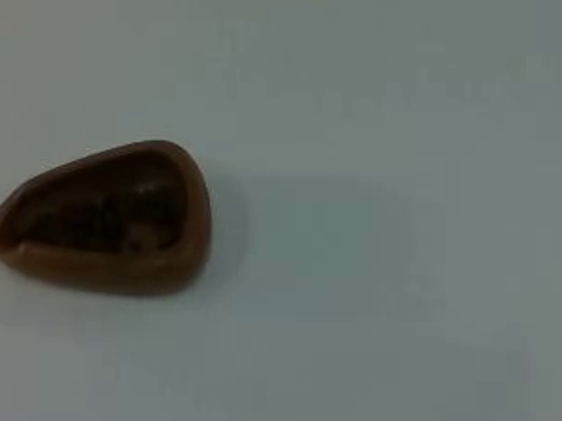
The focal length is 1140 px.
measured depth of the cup at (103,216): 19.9 inches
the cup at (103,216) ↔ the spot at (409,369) distance: 6.0 inches
d(the spot at (148,30), the spot at (88,188)): 5.0 inches
